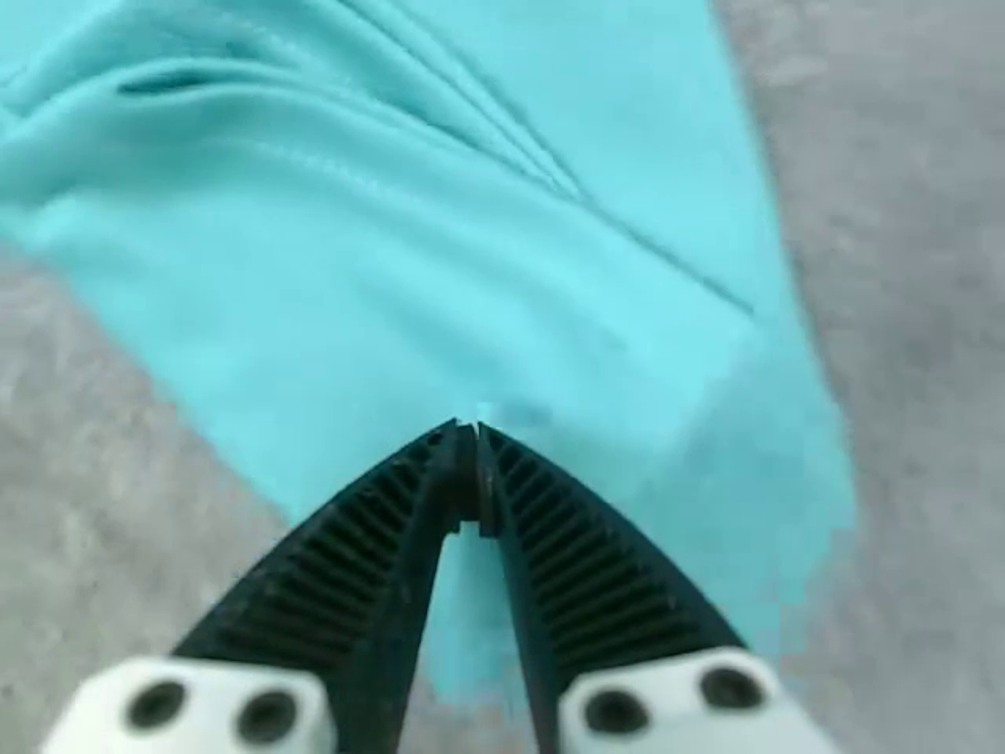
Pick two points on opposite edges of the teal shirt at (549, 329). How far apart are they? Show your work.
Actual span ≈ 14.5 cm
Endpoints: (110, 329), (806, 329)
Span in pixels = 806 - 110 = 696 px
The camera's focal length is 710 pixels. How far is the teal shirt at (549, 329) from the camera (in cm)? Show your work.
Distance = focal length * actual span / span in pixels = 710 * 14.5 / 696 = 14.8 cm
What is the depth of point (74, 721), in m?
0.071
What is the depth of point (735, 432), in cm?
16.4
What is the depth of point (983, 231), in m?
0.146
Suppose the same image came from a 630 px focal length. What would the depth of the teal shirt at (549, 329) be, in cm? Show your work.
Distance = focal length * actual span / span in pixels = 630 * 14.5 / 696 = 13.1 cm
